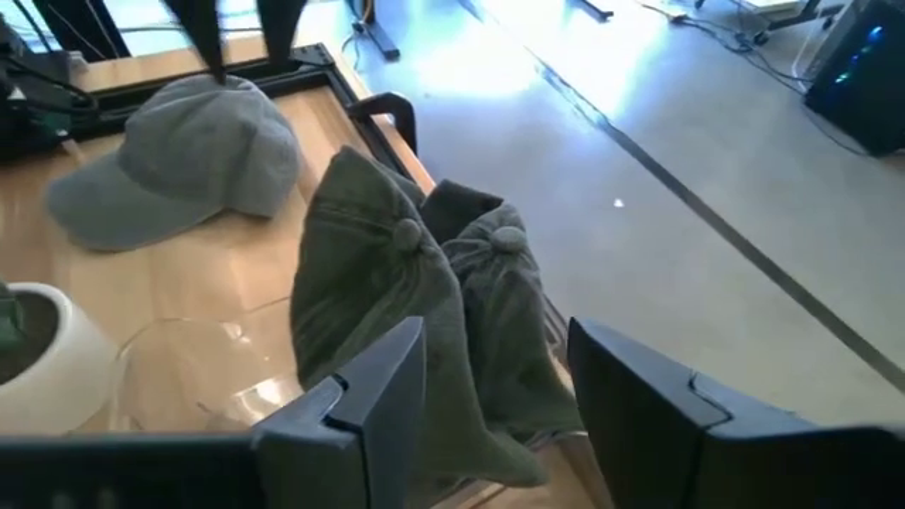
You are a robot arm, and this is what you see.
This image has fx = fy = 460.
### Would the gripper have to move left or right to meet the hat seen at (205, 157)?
left

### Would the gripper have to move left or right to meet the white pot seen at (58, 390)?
left

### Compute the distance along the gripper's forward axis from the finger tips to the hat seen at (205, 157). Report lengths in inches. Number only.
14.0

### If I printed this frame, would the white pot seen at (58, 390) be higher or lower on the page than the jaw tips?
lower

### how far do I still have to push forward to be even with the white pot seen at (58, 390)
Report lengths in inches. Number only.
6.5

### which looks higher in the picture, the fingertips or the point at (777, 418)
the fingertips

